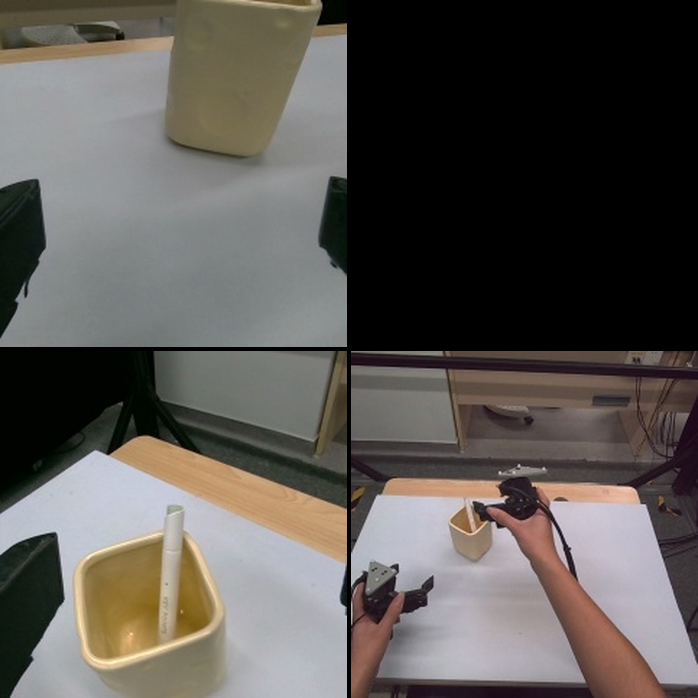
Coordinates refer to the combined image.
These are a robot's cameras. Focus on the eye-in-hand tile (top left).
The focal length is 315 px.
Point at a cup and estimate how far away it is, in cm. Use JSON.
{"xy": [237, 71], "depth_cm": 19.6}
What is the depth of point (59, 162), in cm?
23.4
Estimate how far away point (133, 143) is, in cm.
25.4
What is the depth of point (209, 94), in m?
0.211
